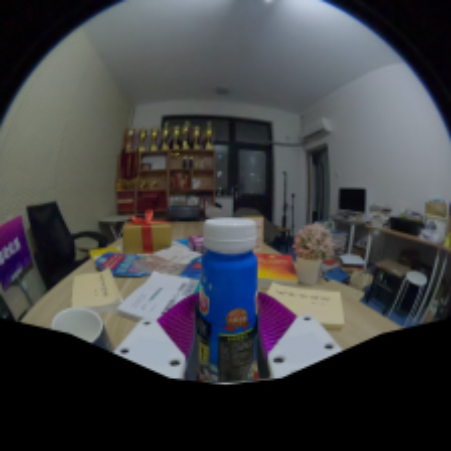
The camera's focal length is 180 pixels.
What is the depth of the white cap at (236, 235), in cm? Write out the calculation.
Physical size: about 3.0 cm
Edges: (204, 235), (256, 235)
Size in the image = 256 - 204 = 52 px
Depth = focal length * physical size / size in the image = 180 * 3.0 / 52 = 10.4 cm
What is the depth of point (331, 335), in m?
0.231
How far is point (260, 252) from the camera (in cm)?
73.1
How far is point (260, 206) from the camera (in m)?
3.714
